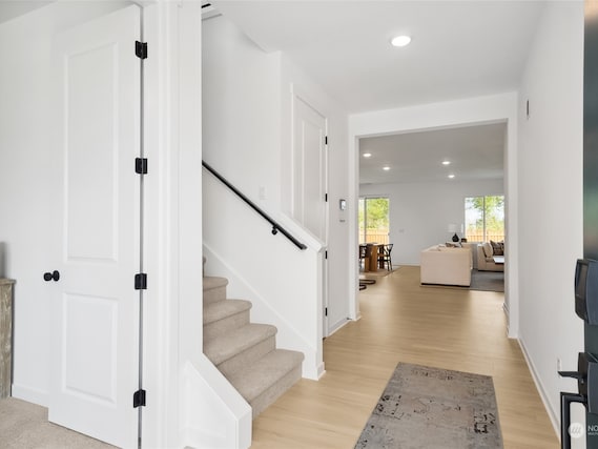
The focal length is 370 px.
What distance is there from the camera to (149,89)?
196 cm

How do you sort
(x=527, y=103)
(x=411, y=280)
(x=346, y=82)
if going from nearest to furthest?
(x=527, y=103)
(x=346, y=82)
(x=411, y=280)

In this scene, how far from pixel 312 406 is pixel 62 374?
1.54m

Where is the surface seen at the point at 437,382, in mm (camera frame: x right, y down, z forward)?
(1077, 1222, 2828)

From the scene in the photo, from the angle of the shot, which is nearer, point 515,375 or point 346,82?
point 515,375

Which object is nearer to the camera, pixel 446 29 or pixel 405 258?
pixel 446 29

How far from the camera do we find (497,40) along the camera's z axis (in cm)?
290

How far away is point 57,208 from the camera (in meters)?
2.25

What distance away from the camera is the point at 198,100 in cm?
216

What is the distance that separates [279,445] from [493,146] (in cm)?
683

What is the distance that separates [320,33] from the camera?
2858mm

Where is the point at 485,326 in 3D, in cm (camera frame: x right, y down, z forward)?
(225, 123, 439)

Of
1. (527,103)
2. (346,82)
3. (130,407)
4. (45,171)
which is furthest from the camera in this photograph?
(346,82)

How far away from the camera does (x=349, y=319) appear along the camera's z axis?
4713mm

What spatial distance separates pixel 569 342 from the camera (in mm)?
1838

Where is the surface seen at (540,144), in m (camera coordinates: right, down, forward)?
(1.68, -0.55, 2.51)

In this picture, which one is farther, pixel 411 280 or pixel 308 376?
pixel 411 280

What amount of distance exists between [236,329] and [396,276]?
6.90 meters

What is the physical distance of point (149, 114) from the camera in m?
1.96

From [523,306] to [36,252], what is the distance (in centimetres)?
415

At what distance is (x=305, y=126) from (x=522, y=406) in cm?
288

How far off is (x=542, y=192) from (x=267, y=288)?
7.24ft

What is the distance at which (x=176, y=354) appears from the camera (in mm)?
1978
